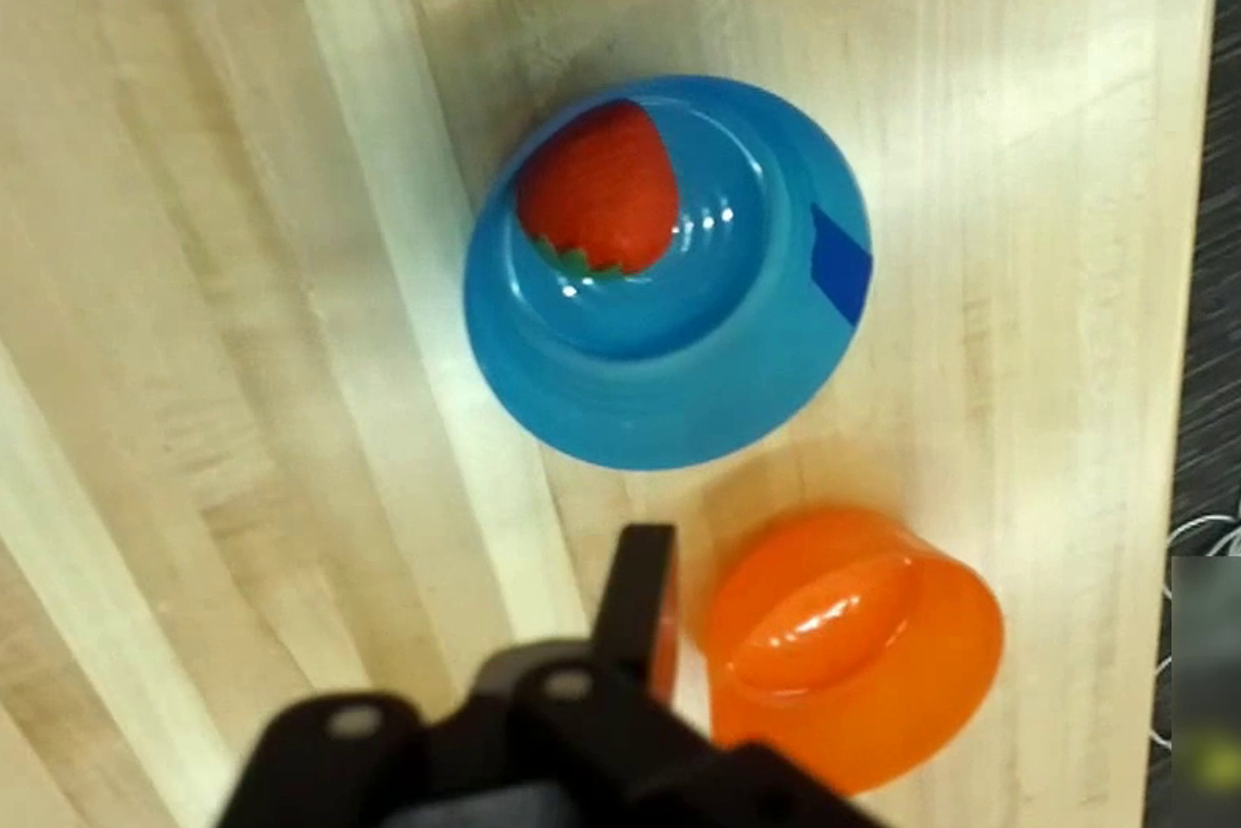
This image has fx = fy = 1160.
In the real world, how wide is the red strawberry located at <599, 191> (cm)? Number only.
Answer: 4.3
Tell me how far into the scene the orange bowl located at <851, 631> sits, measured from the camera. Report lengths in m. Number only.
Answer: 0.482
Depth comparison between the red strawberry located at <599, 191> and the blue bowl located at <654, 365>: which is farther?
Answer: blue bowl
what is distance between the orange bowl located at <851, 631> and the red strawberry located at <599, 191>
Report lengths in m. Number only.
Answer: 0.237
